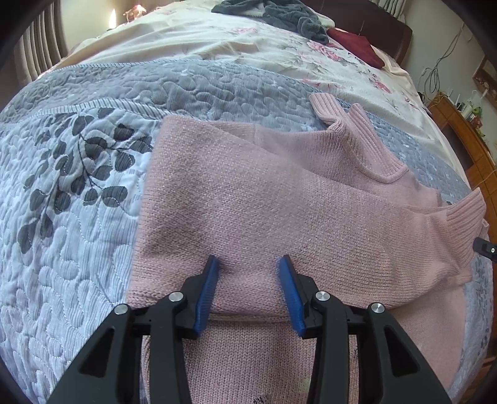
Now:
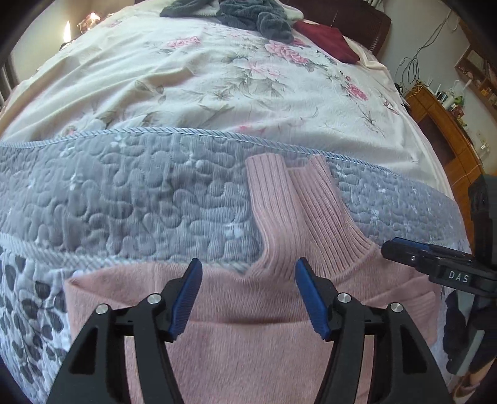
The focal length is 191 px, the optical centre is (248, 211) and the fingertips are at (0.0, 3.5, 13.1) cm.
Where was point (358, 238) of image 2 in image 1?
[393, 158]
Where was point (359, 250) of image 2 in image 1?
[395, 165]
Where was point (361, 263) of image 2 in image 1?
[398, 175]
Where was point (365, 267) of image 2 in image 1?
[401, 179]
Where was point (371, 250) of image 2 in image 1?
[404, 167]
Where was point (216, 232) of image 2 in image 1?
[295, 125]
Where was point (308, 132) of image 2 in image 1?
[349, 93]
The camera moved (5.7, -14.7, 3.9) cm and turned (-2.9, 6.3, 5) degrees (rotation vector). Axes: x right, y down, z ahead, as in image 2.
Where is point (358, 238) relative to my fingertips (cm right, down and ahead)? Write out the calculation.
In image 1: (393, 158)
Lens distortion: too large to triangulate
Estimated depth ≈ 20.8 cm
Right of the camera ≈ 13.7 cm
Down from the camera ≈ 3.3 cm
Offset = (right, down, depth) - fingertips = (13.7, 3.3, 20.8) - (0.0, 3.5, 13.1) = (13.7, -0.2, 7.7) cm
If I closed now, would that point be between the fingertips? no
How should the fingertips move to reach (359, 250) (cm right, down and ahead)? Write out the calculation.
In image 1: (395, 165)
Lens distortion: too large to triangulate
Estimated depth ≈ 20.2 cm
Right of the camera ≈ 13.6 cm
Down from the camera ≈ 4.8 cm
Offset = (right, down, depth) - fingertips = (13.6, 4.8, 20.2) - (0.0, 3.5, 13.1) = (13.6, 1.3, 7.1) cm
If I closed now, would that point be between the fingertips? no
